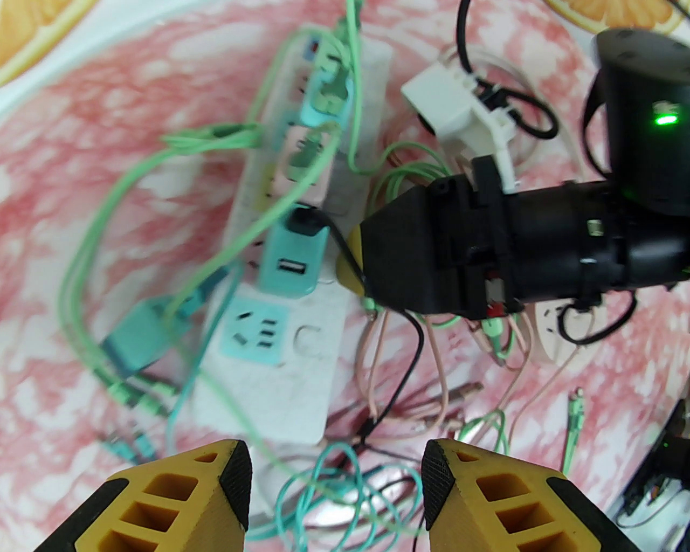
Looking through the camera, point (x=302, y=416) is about 7.7 inches away.
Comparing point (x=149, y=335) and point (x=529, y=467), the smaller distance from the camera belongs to point (x=529, y=467).
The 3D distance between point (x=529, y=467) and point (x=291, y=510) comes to 7.9 inches.
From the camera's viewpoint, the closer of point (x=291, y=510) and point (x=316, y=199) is point (x=316, y=199).
